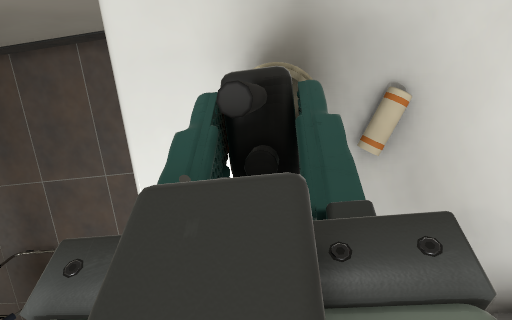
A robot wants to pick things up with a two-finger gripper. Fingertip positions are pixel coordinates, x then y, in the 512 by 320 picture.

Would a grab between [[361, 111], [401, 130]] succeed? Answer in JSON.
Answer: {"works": true}

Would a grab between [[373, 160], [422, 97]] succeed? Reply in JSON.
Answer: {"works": false, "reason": "slips"}

